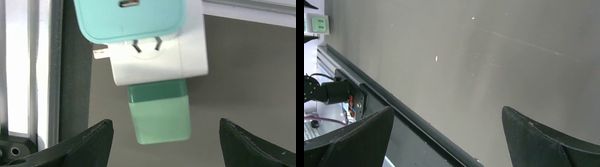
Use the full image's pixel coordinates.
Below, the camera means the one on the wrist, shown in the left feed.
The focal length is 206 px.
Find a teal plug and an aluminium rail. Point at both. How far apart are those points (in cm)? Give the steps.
Teal plug: pixel (129, 4), depth ~ 7.9 cm
Aluminium rail: pixel (16, 49), depth ~ 18.5 cm
Gap in the image plane ~ 12.1 cm
Depth gap = 18.5 - 7.9 = 10.6 cm
Distance = sqrt(gap in the image plane**2 + depth gap**2) = sqrt(12.1**2 + 10.6**2) = 16.1 cm
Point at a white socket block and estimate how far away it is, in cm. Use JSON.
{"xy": [166, 60], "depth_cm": 12.3}
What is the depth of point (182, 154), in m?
0.20
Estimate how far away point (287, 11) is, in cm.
17.2
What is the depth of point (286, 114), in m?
0.19
